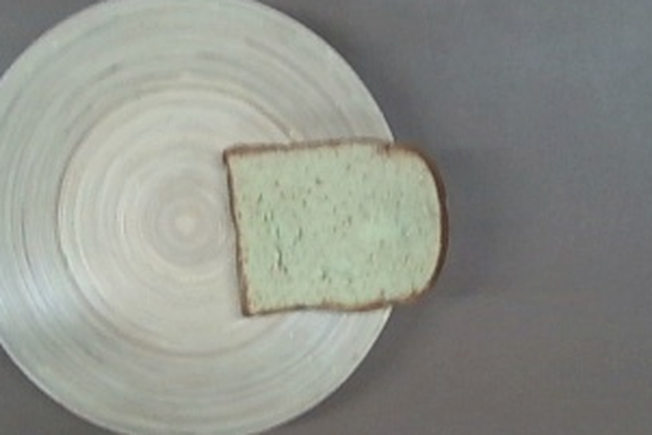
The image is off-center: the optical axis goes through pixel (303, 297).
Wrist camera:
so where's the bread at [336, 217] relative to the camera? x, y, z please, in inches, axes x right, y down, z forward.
(0.8, -2.0, 21.3)
